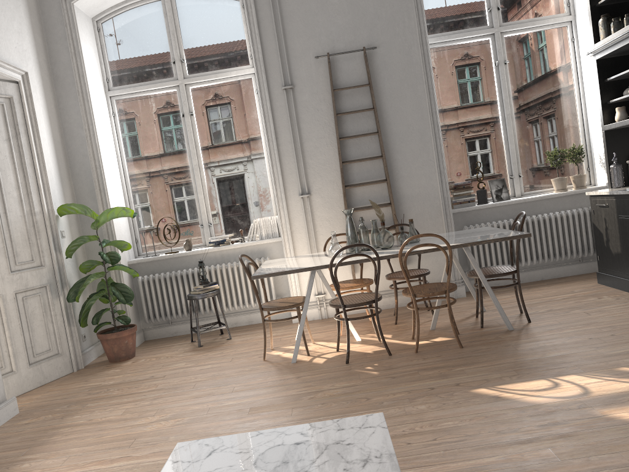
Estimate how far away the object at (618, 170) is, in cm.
537.8
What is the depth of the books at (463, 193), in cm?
621.2
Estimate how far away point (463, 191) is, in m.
6.19
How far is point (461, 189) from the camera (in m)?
6.19
